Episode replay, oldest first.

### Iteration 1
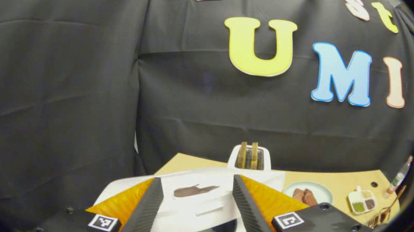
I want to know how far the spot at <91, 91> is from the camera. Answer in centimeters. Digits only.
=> 58.8
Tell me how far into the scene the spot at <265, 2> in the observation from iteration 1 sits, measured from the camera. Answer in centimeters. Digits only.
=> 51.9

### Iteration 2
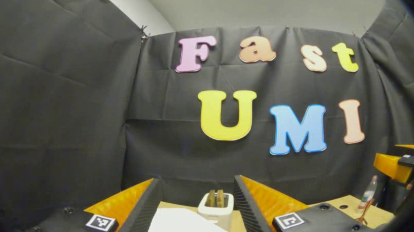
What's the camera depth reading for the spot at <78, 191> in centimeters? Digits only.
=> 56.7
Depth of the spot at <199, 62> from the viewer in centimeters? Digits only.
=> 94.6
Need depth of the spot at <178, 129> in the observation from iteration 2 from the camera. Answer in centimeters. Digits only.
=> 87.7
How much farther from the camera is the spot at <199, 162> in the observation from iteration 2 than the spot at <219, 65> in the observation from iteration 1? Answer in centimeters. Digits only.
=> 17.9
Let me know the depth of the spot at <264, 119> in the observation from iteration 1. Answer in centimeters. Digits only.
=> 64.7
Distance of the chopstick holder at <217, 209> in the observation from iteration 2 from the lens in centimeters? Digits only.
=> 49.7
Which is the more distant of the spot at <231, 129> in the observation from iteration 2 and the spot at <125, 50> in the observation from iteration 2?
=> spot at <125, 50> in the observation from iteration 2
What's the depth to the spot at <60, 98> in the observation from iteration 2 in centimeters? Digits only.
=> 53.0
